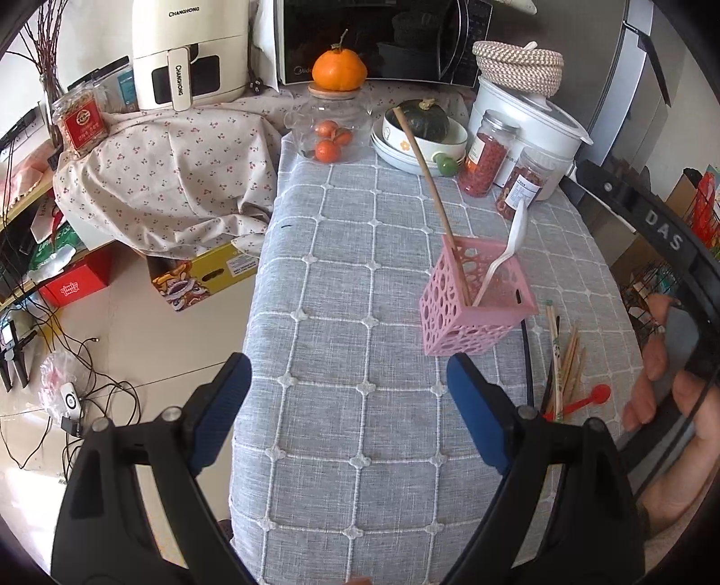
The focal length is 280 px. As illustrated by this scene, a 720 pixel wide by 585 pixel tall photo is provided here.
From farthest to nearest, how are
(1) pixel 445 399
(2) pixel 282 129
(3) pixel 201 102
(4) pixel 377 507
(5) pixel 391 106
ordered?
(5) pixel 391 106, (2) pixel 282 129, (3) pixel 201 102, (1) pixel 445 399, (4) pixel 377 507

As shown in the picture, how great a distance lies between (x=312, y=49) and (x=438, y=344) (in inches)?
18.66

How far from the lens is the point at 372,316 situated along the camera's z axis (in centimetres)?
28.3

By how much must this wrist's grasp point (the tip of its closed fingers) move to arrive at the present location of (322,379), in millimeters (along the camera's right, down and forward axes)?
(-22, 53, 112)

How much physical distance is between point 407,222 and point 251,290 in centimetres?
43.7

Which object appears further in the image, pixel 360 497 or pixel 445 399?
pixel 445 399

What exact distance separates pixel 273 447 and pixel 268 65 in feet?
1.921

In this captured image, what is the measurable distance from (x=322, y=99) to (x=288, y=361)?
0.367m

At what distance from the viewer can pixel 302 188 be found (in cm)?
38.5

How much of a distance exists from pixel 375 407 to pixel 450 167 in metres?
0.326

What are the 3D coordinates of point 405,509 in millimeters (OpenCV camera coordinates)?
(49, 193, 174)

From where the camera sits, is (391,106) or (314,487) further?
(391,106)

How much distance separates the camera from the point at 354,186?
0.396m

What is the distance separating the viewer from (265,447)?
200 millimetres

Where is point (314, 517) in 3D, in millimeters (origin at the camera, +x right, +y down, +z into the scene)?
(-27, 194, 167)

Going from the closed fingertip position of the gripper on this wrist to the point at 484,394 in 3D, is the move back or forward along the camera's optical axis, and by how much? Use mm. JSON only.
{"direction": "back", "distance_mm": 52}

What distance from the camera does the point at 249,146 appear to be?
1.433ft

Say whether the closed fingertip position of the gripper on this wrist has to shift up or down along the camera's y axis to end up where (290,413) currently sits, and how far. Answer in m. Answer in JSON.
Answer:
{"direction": "down", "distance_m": 0.080}

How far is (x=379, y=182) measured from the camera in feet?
1.333

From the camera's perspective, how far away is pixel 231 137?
0.404 meters

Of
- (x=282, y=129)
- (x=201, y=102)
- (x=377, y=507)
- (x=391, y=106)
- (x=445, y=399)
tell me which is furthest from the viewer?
(x=391, y=106)

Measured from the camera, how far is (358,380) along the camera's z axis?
24.4 centimetres

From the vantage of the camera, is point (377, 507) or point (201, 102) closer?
point (377, 507)

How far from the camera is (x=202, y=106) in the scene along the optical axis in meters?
0.373

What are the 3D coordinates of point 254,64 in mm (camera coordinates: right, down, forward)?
(-184, -431, 396)

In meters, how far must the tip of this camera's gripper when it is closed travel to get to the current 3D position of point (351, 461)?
0.136

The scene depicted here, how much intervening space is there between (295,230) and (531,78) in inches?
17.50
